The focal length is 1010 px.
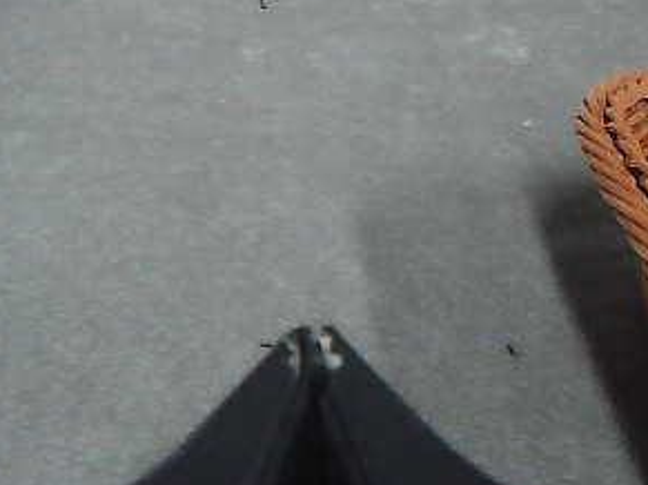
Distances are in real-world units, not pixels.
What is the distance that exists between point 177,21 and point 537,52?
0.559 feet

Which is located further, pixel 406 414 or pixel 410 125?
pixel 410 125

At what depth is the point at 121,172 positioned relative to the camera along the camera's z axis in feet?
1.235

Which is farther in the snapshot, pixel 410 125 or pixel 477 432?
pixel 410 125

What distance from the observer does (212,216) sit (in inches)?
13.98

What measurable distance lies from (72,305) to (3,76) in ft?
0.517

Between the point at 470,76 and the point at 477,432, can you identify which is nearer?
the point at 477,432

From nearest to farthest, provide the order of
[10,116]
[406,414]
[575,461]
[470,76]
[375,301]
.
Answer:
[406,414], [575,461], [375,301], [10,116], [470,76]

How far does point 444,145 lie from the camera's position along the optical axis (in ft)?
1.297

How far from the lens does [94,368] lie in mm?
297

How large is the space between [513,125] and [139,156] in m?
0.150

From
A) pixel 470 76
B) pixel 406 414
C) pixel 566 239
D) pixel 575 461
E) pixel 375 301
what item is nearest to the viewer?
pixel 406 414

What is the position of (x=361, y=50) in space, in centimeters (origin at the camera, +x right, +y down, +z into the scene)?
(1.7, -8.8, 45.8)

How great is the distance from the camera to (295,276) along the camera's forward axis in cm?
33.1

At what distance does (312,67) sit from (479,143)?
0.089m

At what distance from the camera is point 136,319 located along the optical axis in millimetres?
314

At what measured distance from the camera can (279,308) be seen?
0.319 metres

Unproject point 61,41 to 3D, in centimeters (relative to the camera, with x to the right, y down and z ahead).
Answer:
(-12.1, -9.2, 45.7)

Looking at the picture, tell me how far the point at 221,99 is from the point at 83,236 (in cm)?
10.2

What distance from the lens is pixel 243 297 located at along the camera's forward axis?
32.2 centimetres

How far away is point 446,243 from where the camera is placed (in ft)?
1.137

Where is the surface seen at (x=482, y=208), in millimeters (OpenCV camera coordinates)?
(57, -12, 364)

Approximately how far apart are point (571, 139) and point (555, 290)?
0.308 feet
